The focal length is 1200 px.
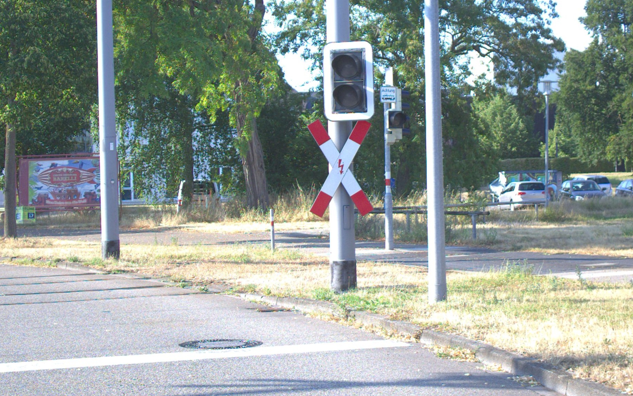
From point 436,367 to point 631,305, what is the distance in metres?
4.30

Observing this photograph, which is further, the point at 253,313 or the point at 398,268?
the point at 398,268

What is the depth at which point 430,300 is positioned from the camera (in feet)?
46.3

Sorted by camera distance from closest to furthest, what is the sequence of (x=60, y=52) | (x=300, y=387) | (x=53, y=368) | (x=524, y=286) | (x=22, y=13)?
(x=300, y=387)
(x=53, y=368)
(x=524, y=286)
(x=22, y=13)
(x=60, y=52)

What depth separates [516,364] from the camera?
9381mm

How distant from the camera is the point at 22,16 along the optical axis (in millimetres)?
26510

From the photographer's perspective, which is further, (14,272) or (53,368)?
(14,272)

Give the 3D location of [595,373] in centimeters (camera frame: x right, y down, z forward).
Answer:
(199, 124, 858)

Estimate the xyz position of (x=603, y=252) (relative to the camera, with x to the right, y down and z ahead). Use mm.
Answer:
(5663, 1058, 23771)

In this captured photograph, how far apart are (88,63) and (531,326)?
1896cm

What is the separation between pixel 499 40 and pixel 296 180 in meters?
9.48

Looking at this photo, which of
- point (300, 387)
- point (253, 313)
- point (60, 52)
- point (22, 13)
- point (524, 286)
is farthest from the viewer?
point (60, 52)

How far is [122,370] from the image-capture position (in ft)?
32.4

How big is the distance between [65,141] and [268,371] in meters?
33.4

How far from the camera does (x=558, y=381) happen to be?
28.4 feet

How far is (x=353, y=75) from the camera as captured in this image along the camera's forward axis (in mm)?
45600

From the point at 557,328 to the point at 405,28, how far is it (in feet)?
94.6

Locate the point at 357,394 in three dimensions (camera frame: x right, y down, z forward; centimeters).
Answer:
(29, 139, 861)

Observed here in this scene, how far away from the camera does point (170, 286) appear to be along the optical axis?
18146 millimetres

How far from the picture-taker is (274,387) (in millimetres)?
8868

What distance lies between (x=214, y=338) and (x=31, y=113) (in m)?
16.8

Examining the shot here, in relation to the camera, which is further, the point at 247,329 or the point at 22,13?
the point at 22,13

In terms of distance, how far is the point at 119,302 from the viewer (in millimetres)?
15717
